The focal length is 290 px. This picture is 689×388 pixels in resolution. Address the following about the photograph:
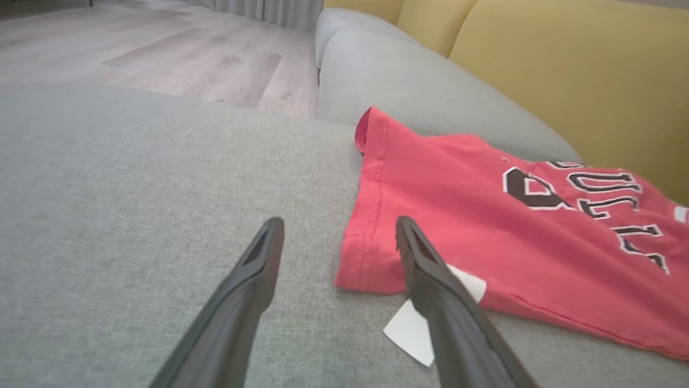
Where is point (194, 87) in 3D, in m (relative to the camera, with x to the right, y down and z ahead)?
(-0.660, -0.470, 1.252)

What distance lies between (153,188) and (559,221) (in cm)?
28.0

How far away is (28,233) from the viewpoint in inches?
5.22

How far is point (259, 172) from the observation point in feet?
0.702

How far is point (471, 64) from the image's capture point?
1.248 m

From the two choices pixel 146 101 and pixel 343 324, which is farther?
pixel 146 101

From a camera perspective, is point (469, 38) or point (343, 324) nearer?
point (343, 324)

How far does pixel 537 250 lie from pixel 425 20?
1.986 m

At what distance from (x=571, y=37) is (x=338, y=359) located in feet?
3.409

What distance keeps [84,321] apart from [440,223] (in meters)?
0.198

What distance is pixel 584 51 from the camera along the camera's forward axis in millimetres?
736

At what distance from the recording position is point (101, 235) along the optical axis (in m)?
0.141

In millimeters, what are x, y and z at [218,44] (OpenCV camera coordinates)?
(-839, -993, 1903)

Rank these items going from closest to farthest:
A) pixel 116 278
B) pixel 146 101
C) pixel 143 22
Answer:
pixel 116 278 → pixel 146 101 → pixel 143 22

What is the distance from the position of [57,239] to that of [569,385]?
26.3 cm

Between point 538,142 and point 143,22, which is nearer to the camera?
point 538,142

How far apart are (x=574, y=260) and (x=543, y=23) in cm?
101.9

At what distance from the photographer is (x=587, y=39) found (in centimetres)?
73.5

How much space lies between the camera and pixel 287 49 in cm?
228.2

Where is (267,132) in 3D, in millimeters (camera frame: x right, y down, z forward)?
(-74, -59, 277)

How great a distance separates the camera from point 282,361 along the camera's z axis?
115 mm

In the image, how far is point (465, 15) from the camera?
1406mm

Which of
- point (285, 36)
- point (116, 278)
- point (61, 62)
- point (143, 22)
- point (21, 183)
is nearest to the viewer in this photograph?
point (116, 278)
